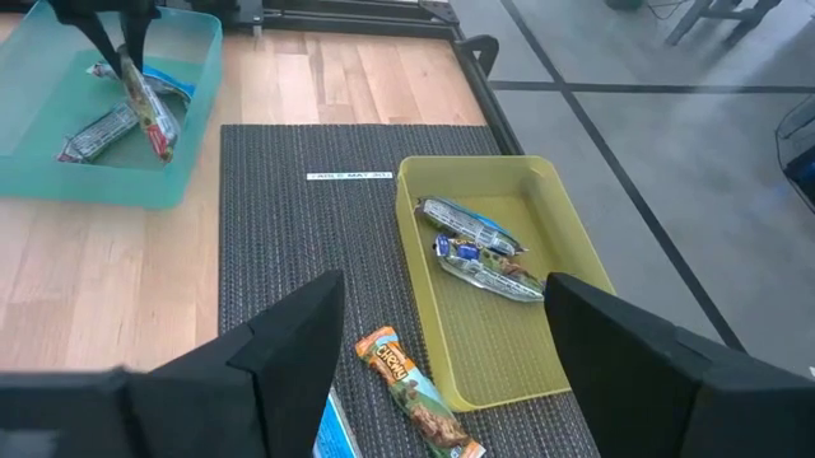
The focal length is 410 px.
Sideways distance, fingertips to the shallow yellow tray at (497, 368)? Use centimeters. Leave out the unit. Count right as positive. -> 7.6
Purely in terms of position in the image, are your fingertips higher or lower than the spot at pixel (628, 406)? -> higher
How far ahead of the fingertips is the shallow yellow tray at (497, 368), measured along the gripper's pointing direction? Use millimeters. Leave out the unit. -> 227
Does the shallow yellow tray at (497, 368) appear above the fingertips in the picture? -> no
